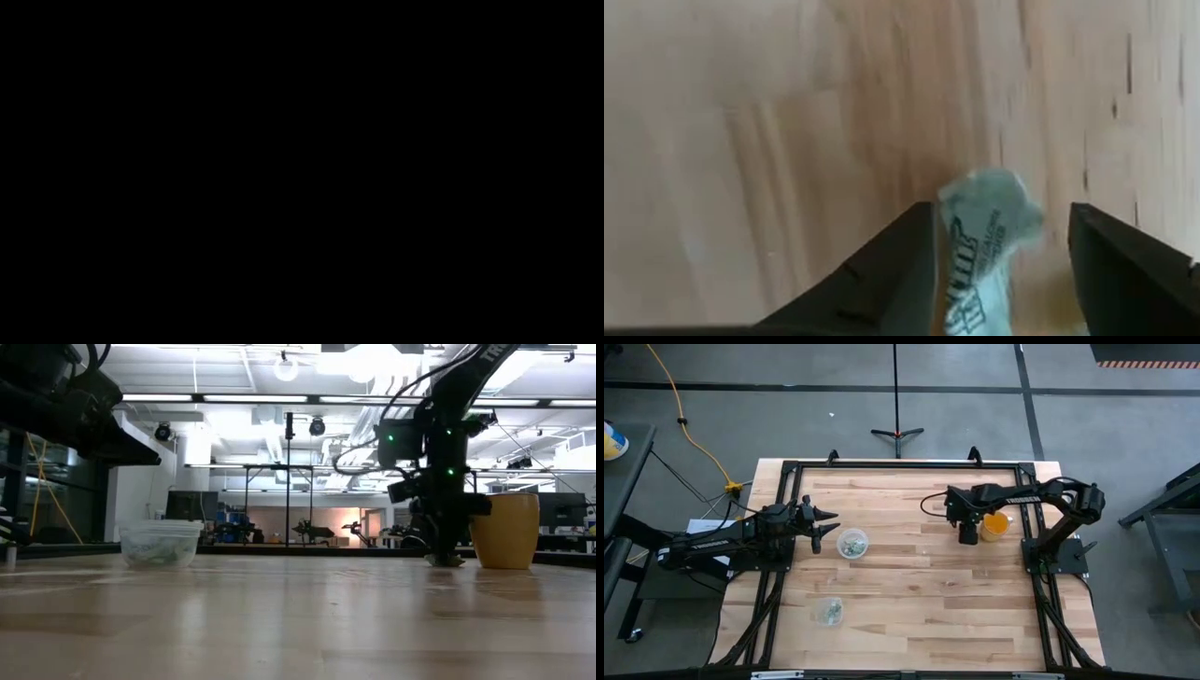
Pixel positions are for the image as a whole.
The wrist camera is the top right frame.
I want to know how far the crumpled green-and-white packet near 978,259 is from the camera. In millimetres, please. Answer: 117mm
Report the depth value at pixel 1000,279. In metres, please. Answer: 0.119m
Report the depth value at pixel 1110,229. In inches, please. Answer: 3.4in
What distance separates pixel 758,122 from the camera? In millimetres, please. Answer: 115mm
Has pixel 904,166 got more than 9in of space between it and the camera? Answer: no
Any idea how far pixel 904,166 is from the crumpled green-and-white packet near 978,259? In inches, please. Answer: 1.1in
